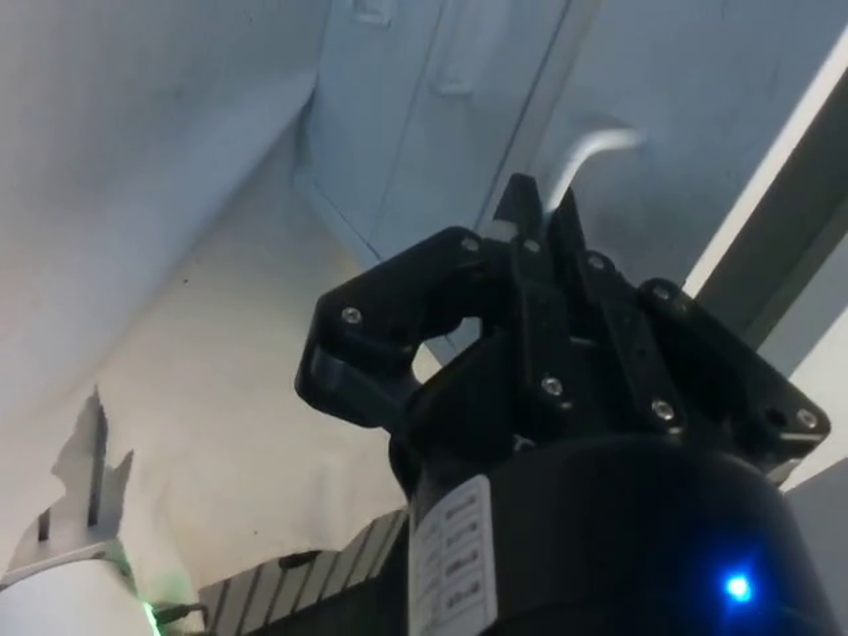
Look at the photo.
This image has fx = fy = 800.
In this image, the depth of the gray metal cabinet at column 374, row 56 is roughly 45.8 centimetres.
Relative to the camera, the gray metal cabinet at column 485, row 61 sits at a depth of 38.8 centimetres.
